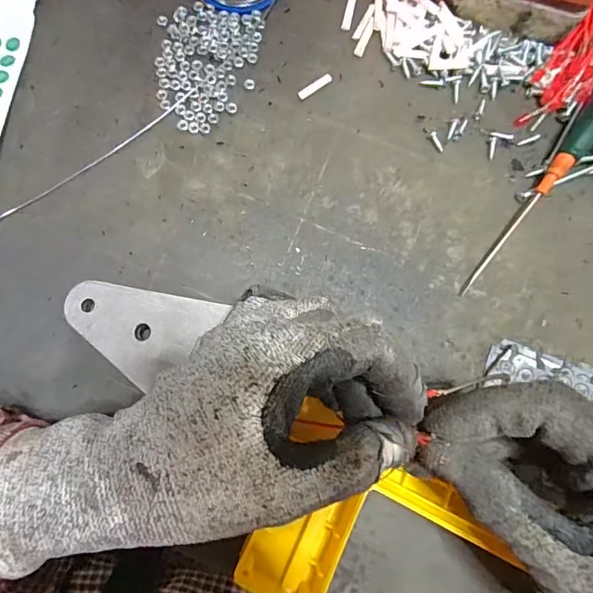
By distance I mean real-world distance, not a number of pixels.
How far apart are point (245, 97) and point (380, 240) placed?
0.125 meters

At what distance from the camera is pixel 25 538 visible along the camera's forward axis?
15.2 centimetres

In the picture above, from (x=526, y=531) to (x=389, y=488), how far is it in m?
0.068

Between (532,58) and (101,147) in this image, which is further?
(532,58)

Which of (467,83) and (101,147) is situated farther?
(467,83)

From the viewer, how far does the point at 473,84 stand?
0.295 meters

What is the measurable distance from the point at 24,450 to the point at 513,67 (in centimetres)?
34.3

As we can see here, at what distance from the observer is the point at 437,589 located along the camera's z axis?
0.835ft

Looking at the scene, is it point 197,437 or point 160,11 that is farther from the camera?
point 160,11

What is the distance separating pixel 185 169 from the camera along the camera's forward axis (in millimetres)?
269

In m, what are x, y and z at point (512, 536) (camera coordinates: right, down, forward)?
(0.078, 0.088, 0.181)

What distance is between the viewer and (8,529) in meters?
0.150

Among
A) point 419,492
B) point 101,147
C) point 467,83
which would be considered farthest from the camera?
point 467,83

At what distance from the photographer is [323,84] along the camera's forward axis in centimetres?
28.5

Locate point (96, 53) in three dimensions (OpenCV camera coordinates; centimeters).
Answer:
(-13.2, -16.0, 27.3)

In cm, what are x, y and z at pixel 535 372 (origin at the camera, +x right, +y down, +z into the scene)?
(13.1, 4.2, 27.2)

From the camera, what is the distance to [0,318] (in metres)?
0.244

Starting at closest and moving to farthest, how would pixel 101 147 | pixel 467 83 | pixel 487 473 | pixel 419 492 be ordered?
pixel 487 473, pixel 419 492, pixel 101 147, pixel 467 83

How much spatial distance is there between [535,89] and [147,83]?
24.5 cm

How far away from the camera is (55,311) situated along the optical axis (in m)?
0.250

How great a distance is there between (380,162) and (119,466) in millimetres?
223

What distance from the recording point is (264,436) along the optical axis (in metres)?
0.158

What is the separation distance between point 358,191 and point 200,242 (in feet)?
0.336
